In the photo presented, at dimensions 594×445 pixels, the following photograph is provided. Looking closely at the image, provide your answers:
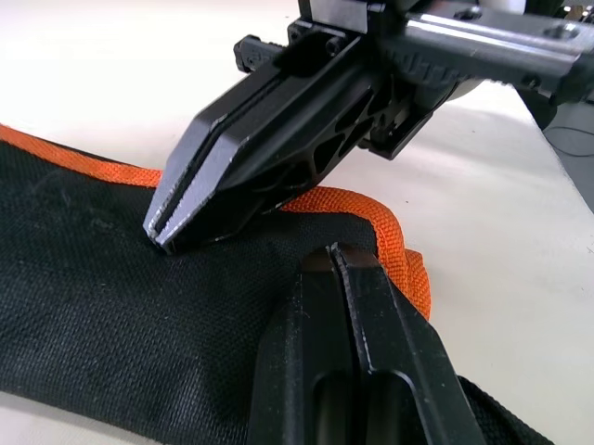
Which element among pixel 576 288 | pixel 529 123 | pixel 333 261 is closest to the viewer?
pixel 333 261

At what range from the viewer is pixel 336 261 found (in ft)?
0.285

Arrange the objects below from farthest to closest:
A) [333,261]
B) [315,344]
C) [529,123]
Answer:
[529,123] → [333,261] → [315,344]

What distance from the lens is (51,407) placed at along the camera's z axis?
0.246 feet

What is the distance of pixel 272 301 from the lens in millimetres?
87

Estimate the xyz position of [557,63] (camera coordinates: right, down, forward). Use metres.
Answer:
(0.057, -0.034, 0.078)

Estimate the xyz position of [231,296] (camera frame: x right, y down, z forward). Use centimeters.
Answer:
(-1.5, 1.8, 8.7)

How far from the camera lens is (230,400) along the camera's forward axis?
0.072m

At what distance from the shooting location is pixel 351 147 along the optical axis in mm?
104

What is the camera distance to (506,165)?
0.593ft

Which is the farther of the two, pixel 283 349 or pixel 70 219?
pixel 70 219

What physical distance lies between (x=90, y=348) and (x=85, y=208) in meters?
0.040

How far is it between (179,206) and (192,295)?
21mm

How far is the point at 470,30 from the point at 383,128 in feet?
0.110

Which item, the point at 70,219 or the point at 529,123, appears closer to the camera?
the point at 70,219

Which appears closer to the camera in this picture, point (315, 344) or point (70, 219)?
point (315, 344)

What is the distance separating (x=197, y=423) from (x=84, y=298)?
0.121 feet

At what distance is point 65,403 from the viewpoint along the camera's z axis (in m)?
0.075

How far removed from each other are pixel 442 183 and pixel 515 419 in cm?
10.7

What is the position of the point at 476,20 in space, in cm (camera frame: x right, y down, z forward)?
(4.4, -4.9, 8.8)

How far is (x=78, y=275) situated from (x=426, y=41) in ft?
0.330

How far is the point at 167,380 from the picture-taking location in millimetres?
75

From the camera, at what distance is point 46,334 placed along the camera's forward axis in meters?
0.078
